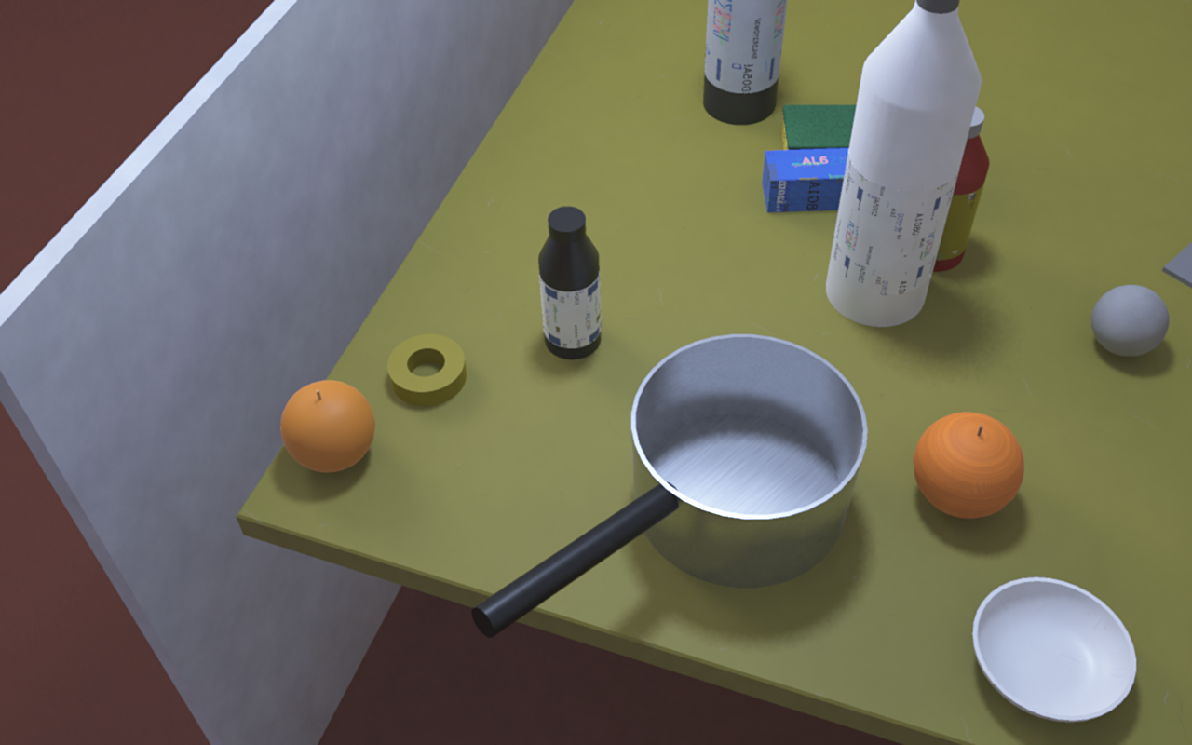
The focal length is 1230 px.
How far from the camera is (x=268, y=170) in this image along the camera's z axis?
1.178 metres

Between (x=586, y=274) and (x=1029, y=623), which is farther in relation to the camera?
(x=586, y=274)

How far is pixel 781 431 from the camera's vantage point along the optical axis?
0.999m

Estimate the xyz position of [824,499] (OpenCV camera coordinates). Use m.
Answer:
(0.157, 0.087, 0.846)

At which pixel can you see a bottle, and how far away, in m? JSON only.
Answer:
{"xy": [570, 286], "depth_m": 0.992}

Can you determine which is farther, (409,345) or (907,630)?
(409,345)

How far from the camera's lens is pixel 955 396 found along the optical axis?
1025mm

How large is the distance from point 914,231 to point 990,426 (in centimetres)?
17.7

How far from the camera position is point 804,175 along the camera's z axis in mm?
1148

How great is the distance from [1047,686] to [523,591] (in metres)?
0.373

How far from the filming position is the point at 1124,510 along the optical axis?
37.30 inches

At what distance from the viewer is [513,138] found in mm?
1257

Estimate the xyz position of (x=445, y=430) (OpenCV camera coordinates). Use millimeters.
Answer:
(-124, 48, 1012)

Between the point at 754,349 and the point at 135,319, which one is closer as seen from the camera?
the point at 754,349

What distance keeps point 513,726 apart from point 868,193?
98.3 centimetres

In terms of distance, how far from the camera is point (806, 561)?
0.903 meters

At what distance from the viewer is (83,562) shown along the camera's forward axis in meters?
1.849

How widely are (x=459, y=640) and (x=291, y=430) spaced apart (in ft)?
2.867

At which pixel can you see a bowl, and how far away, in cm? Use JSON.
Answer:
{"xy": [1053, 649], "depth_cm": 86.8}
